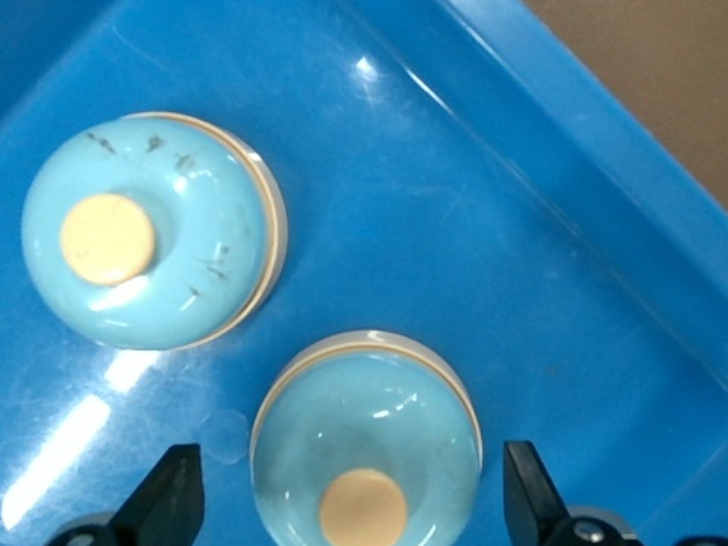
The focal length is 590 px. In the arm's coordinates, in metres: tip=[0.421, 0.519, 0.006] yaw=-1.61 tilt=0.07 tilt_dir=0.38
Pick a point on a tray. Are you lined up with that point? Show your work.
Tray: pixel (486, 211)
Where the gripper would land: (351, 458)
Error right in the image ≈ 0.040 m
Error up in the image ≈ 0.069 m
Image right, in the arm's axes = (cos(yaw), sin(yaw)) = (cos(-1.61), sin(-1.61)) = (-0.039, -0.999)
Image up, in the arm's axes = (-sin(yaw), cos(yaw)) = (0.999, -0.039)
Move = error right × image right + error up × image up = 0.040 × (-0.039, -0.999) + 0.069 × (0.999, -0.039) = (0.067, -0.043) m
Target = tip + move = (0.421, 0.519) + (0.067, -0.043) = (0.488, 0.476) m
Distance to move = √(0.067² + (-0.043)²) = 0.080 m
Lined up (within 0.02 m)? 0.080 ≥ 0.02, so no
